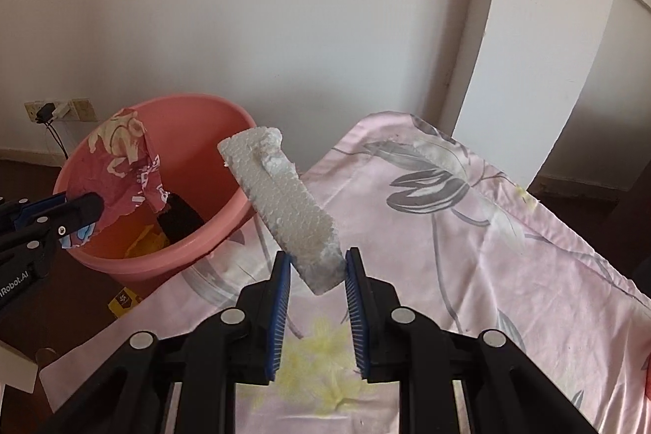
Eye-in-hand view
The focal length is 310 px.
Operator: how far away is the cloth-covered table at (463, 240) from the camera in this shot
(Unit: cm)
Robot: roughly 23.9 centimetres
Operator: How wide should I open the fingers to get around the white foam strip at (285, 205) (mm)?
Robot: roughly 25 millimetres
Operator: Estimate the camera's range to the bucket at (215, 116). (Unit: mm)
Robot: roughly 324 millimetres
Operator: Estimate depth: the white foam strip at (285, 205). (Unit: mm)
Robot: roughly 136 millimetres
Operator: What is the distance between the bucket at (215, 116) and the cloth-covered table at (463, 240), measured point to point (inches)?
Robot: roughly 11.2 inches
